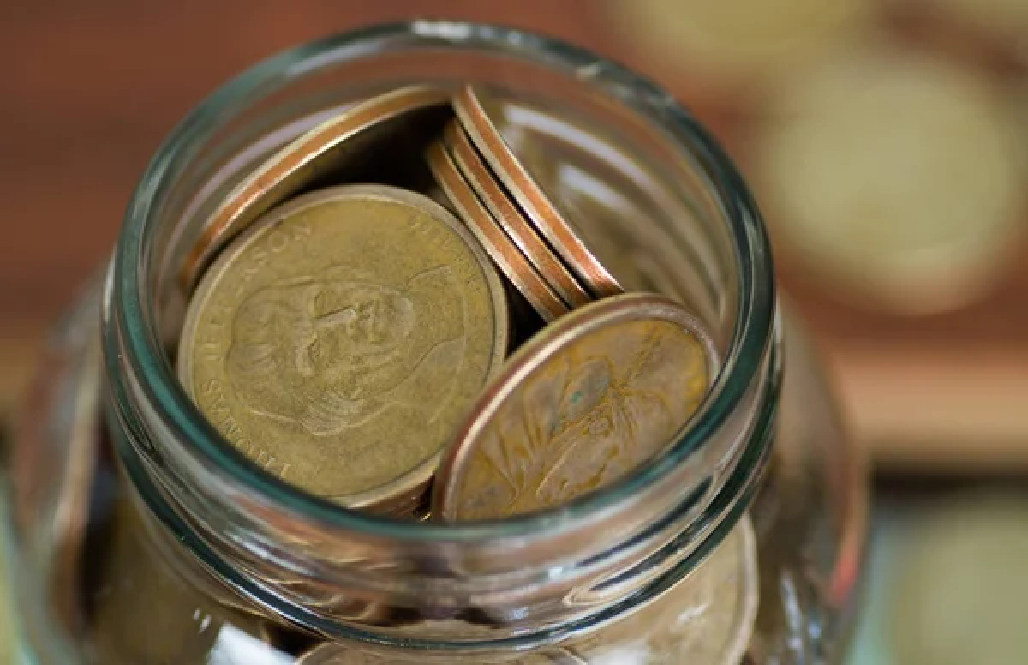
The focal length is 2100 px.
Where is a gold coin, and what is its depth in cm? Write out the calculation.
Pixel: (346, 340)
Opposite edges: (230, 443), (463, 230)
Size in the image = √((463 − 230)² + (443 − 230)²) = 316 px
Actual size ≈ 2.5 cm
Depth = focal length × actual size ÷ size in the image = 2100 × 2.5 ÷ 316 = 16.6 cm
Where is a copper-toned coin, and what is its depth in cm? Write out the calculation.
Pixel: (576, 410)
Opposite edges: (432, 509), (699, 324)
Size in the image = √((699 − 432)² + (509 − 324)²) = 325 px
Actual size ≈ 2.5 cm
Depth = focal length × actual size ÷ size in the image = 2100 × 2.5 ÷ 325 = 16.2 cm
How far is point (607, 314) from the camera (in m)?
0.156
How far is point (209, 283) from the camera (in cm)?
17.1
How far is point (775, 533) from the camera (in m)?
0.186
